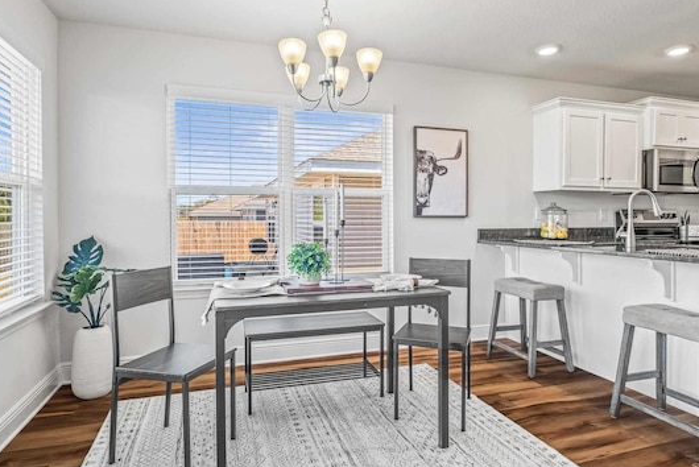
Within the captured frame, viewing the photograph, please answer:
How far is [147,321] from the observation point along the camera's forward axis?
3.42 meters

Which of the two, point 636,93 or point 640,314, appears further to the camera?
point 636,93

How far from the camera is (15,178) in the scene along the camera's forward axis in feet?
8.45

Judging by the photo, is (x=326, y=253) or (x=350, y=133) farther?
(x=350, y=133)

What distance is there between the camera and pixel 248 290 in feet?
7.42

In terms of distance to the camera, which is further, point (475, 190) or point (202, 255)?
point (475, 190)

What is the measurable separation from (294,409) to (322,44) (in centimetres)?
207

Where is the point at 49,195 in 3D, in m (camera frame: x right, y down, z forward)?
(-2.00, -0.25, 3.00)

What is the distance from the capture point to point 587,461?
2215mm

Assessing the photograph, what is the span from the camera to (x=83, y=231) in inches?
127

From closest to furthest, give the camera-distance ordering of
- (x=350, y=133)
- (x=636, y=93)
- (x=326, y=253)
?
(x=326, y=253) → (x=350, y=133) → (x=636, y=93)

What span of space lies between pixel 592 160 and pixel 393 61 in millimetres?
2079

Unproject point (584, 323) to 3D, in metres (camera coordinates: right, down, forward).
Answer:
(1.76, 0.67, 3.47)

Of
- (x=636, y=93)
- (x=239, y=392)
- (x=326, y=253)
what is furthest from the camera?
(x=636, y=93)

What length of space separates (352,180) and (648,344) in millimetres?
2405

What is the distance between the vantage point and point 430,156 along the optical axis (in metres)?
4.08

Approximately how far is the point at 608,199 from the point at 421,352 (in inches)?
104

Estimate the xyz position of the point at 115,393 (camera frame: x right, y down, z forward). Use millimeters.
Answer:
(-1077, 735, 2092)

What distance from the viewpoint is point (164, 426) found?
8.25 feet

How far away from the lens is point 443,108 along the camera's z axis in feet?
13.6

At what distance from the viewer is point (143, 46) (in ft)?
10.8

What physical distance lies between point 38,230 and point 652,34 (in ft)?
14.8

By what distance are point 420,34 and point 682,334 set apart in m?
2.53
